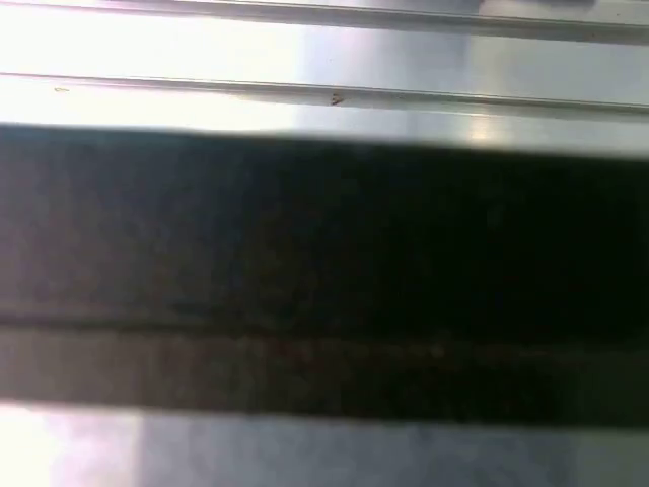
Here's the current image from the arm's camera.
The camera sees pixel [295, 67] at a depth of 19.5 centimetres.
The z-distance from the camera to pixel [561, 52] is 19.6 centimetres.
The 3D distance between pixel [275, 43] and pixel [225, 55] comes to 2.5 centimetres.
The camera sees pixel [225, 55] at a depth of 19.5 centimetres.
From the lens, pixel [496, 95] is about 19.4 centimetres away.
